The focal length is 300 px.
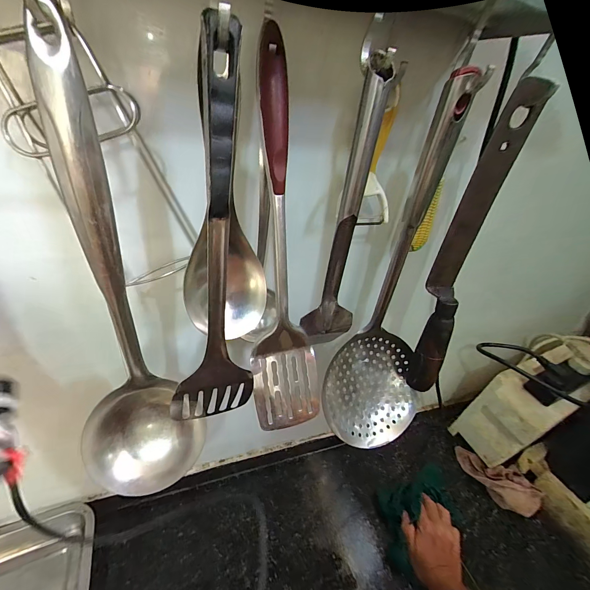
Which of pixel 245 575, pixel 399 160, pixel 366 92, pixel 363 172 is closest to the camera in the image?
pixel 366 92

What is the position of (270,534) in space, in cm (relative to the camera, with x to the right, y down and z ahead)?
(-4.1, 41.1, 50.8)

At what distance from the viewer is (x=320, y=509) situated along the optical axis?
549 mm

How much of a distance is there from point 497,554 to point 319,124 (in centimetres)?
77.3

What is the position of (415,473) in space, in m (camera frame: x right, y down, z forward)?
(0.254, 0.377, 0.625)

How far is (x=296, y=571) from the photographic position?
47.4cm

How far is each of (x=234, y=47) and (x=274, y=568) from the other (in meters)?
0.648

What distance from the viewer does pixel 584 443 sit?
0.561m

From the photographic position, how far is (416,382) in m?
0.384

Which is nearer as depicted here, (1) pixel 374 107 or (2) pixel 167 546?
(1) pixel 374 107

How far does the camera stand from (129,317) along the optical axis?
0.243 m

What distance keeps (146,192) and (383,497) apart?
65.0 centimetres

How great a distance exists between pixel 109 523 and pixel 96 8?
2.132ft

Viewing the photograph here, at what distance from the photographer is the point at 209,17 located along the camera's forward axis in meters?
0.150

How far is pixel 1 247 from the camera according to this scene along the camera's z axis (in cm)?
27.2

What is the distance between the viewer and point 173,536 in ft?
1.591

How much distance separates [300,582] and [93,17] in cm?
71.4

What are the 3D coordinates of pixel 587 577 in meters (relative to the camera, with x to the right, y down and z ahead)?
(0.532, 0.514, 0.540)

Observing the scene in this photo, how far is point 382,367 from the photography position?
1.355ft

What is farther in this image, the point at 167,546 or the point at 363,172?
the point at 167,546

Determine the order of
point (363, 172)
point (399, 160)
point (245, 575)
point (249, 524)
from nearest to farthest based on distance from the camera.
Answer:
point (363, 172), point (399, 160), point (245, 575), point (249, 524)

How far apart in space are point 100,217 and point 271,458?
57.7 centimetres

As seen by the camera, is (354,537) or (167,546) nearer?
(167,546)
